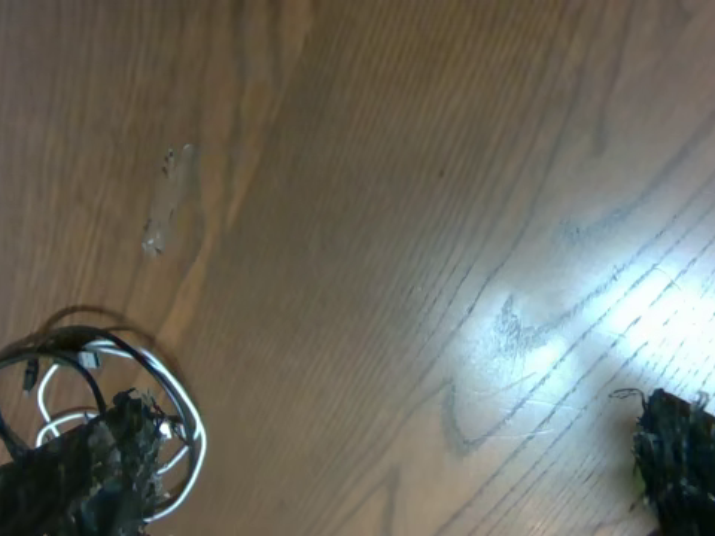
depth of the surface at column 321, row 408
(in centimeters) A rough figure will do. 35 centimeters.
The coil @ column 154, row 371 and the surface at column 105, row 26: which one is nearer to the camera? Going with the surface at column 105, row 26.
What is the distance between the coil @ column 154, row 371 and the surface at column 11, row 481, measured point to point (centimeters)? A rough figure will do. About 32 centimeters apart.
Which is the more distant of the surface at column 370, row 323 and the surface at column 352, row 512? The farther one is the surface at column 352, row 512.
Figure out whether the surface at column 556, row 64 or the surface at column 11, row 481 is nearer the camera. The surface at column 11, row 481, it seems.
